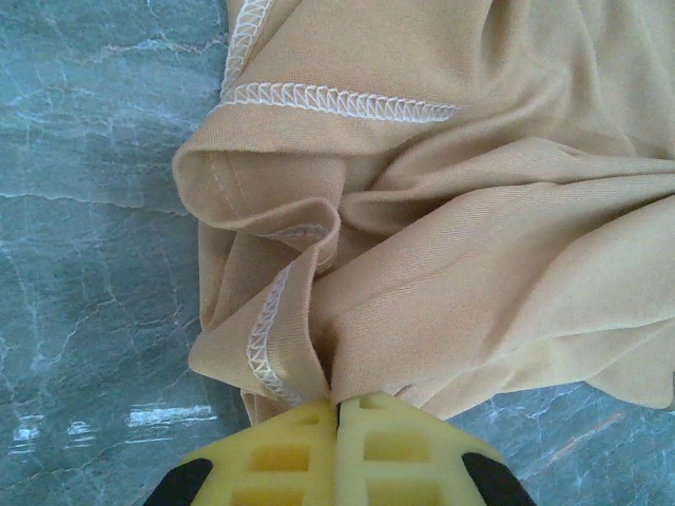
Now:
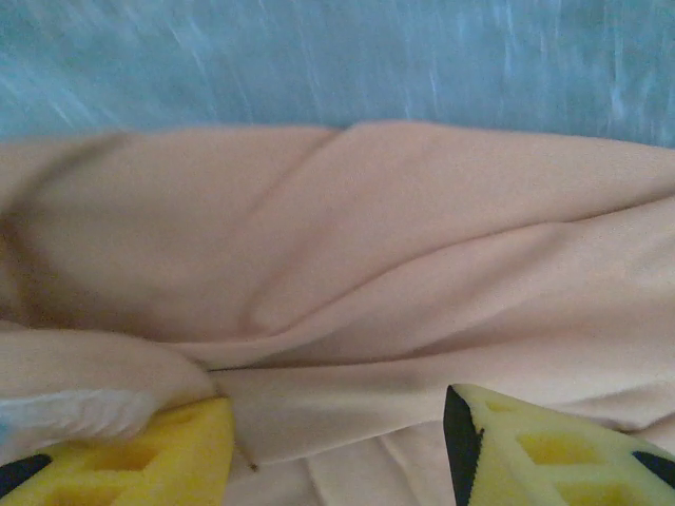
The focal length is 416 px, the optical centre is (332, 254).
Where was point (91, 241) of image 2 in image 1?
out of view
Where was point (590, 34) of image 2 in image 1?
out of view
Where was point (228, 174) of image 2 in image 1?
out of view
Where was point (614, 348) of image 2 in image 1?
out of view
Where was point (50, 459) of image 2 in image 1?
on the gripper
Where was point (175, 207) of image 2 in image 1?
out of view
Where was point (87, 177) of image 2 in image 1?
out of view
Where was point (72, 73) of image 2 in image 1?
out of view
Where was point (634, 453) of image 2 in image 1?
on the gripper
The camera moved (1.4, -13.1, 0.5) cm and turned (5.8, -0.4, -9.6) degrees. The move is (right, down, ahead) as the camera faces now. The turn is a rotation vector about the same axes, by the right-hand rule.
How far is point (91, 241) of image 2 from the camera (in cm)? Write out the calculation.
Same point in image 1: out of view, so can't triangulate
Depth by eye ≈ 9.3 cm
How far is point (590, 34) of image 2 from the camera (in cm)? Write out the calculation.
Same point in image 1: out of view, so can't triangulate
Depth by eye ≈ 13.2 cm
